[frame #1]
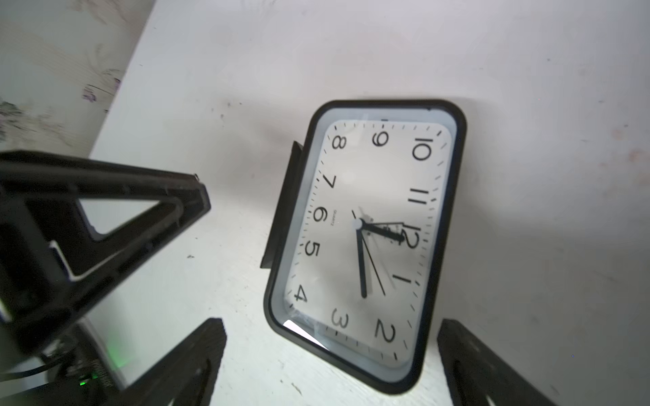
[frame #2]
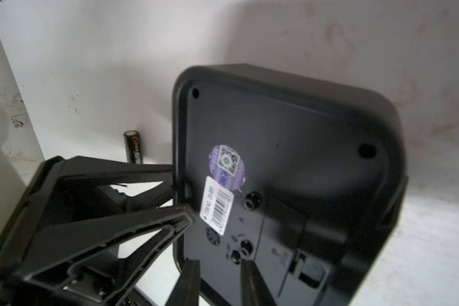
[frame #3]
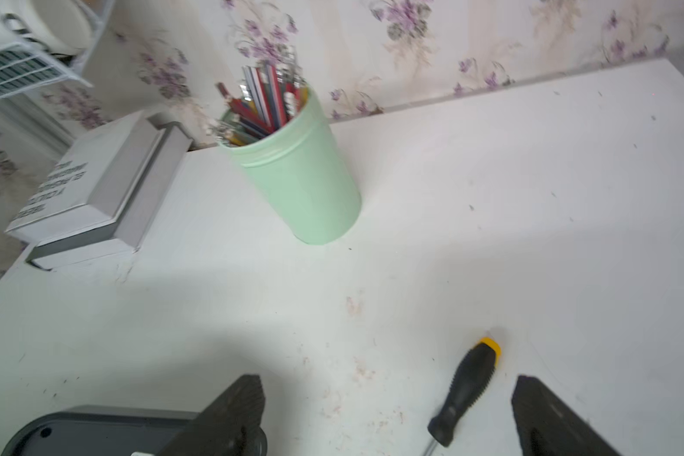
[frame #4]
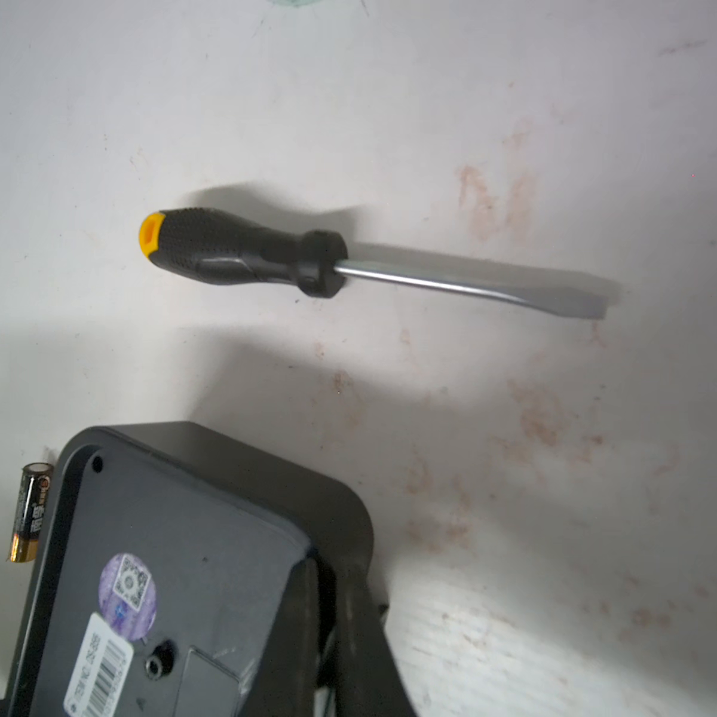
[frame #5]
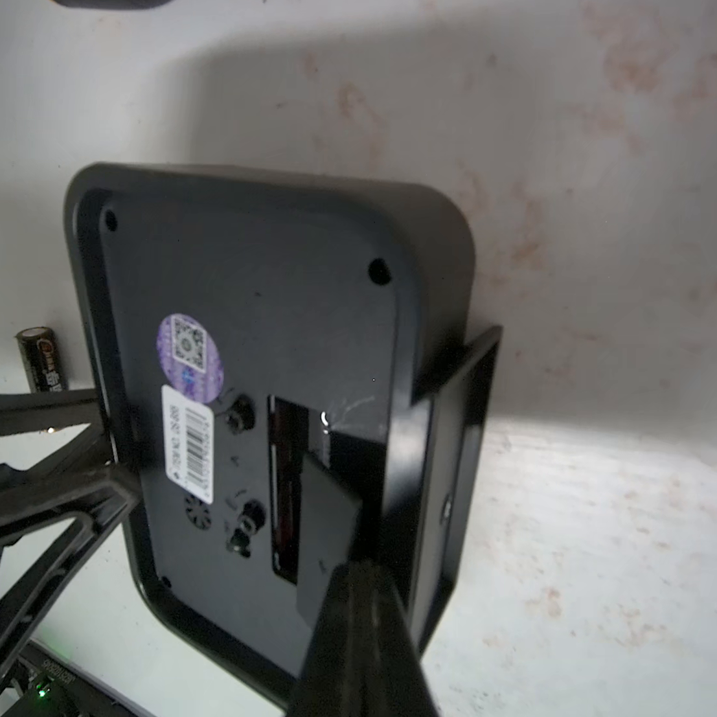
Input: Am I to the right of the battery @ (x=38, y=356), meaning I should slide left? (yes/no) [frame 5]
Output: Yes.
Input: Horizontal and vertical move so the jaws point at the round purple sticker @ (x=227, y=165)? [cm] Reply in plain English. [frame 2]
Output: 0.5 cm right and 3.2 cm up.
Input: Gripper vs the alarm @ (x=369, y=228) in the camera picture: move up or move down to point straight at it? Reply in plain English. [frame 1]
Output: Head up to aim at the alarm @ (x=369, y=228).
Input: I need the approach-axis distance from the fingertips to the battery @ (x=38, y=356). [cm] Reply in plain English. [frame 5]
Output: 11.5 cm from the fingertips.
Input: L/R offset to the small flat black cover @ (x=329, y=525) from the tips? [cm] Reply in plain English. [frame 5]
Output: 0.6 cm left.
